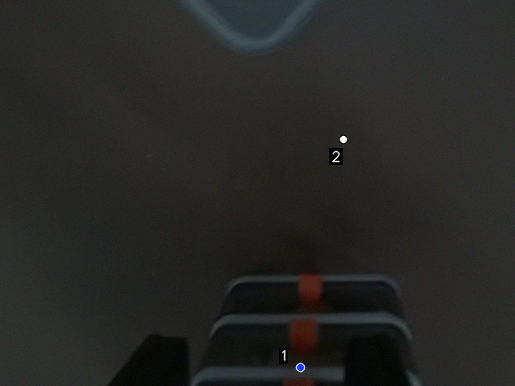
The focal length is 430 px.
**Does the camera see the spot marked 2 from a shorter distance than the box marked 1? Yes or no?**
No.

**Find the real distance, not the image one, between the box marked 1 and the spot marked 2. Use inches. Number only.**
5.7

